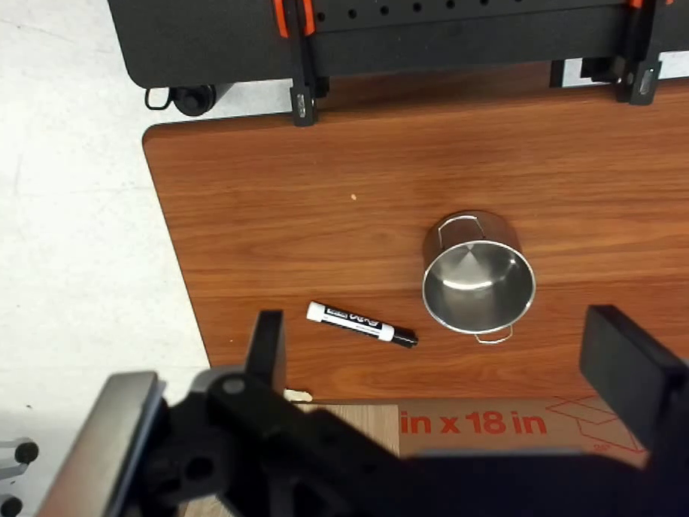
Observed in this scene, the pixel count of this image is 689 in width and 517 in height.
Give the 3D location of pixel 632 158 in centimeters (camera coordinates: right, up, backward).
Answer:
(24.7, 8.6, -47.6)

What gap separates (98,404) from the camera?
0.344ft

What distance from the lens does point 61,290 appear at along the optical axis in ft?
5.443

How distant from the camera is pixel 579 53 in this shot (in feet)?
1.484

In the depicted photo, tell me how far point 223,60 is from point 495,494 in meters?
0.455

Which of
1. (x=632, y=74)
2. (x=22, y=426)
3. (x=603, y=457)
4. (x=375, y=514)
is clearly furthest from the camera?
(x=22, y=426)

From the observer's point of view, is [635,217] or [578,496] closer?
[578,496]

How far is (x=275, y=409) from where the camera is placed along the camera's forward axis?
103 mm

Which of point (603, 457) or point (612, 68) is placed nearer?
point (603, 457)

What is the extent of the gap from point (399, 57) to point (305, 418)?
1.374 ft

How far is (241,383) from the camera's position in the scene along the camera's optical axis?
0.114m

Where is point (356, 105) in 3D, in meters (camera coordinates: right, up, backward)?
(0.011, 0.135, -0.489)

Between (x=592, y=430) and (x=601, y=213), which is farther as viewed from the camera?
(x=592, y=430)

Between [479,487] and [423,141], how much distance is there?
42.4 cm

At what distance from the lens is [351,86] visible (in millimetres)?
512

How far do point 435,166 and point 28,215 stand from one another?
139.1cm

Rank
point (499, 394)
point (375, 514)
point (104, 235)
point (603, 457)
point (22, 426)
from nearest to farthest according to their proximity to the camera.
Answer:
point (375, 514) < point (603, 457) < point (499, 394) < point (104, 235) < point (22, 426)

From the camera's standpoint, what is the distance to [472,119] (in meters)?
0.470

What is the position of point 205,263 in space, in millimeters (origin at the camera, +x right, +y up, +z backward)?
(-145, -5, -573)

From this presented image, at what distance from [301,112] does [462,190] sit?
16.2 centimetres

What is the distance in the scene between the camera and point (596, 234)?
0.519 meters

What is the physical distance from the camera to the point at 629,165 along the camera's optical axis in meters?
0.481

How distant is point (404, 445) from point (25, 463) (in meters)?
2.061
